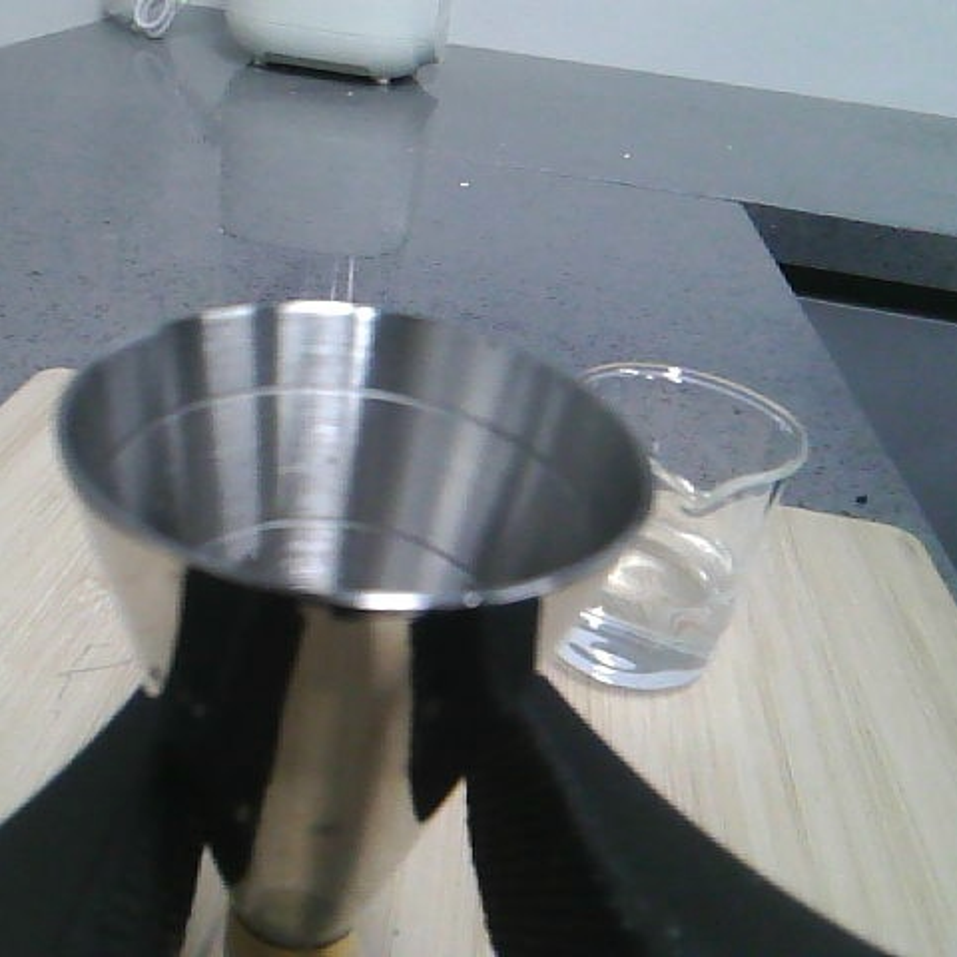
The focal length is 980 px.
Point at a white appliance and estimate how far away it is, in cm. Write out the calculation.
Location: (329, 30)
Opposite edges: (238, 42), (445, 42)
Size in pixels = 445 - 238 = 207 px
Real size ≈ 19.9 cm
Depth = focal length · real size / size in pixels = 980 · 19.9 / 207 = 94.2 cm
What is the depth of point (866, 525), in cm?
30.0
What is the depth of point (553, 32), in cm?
120.4
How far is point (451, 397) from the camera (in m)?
0.11
